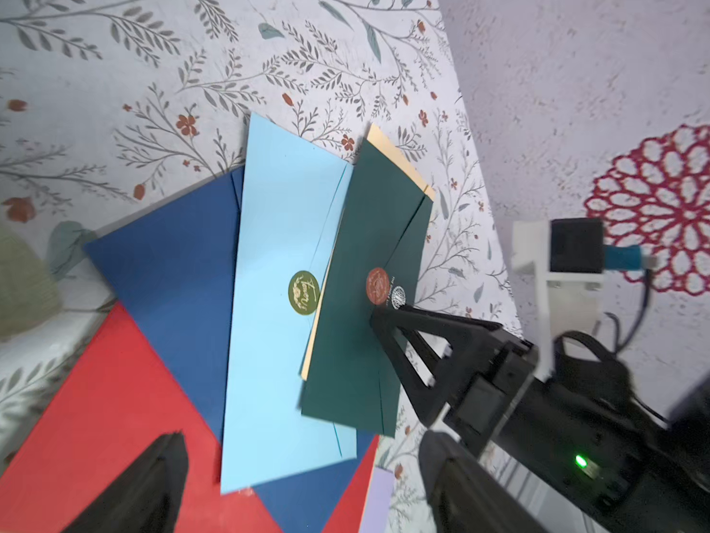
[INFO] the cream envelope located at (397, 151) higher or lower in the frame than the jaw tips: higher
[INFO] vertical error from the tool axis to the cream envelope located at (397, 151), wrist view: 41mm up
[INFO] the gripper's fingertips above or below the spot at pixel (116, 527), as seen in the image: above
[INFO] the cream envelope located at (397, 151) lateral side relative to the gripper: right
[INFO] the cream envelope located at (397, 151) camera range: 310mm
